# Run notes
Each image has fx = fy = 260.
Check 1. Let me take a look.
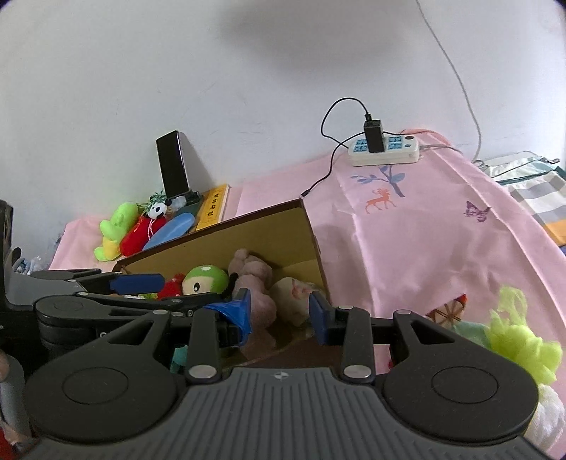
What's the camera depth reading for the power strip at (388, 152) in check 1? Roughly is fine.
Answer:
538 mm
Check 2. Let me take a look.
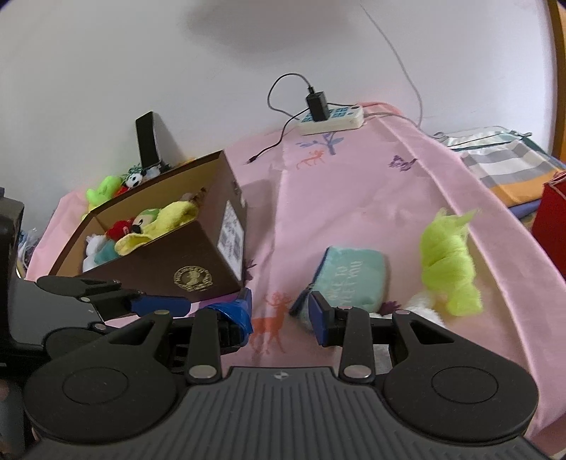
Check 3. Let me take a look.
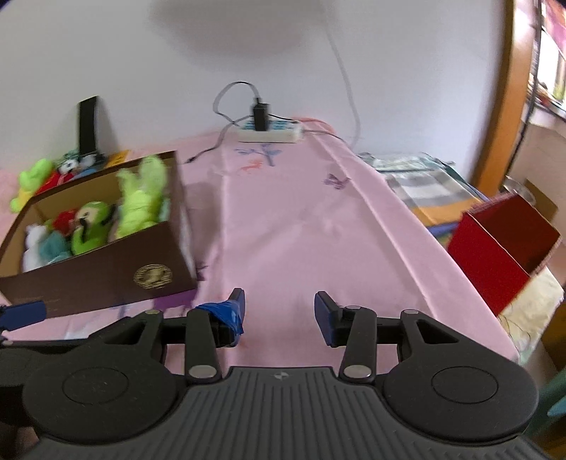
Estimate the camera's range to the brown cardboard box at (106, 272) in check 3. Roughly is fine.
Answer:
248 mm
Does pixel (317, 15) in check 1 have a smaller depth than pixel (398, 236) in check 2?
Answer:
no
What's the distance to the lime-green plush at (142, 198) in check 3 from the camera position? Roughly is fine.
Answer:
286 mm
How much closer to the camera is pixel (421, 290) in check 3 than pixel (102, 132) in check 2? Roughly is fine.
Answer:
370 mm
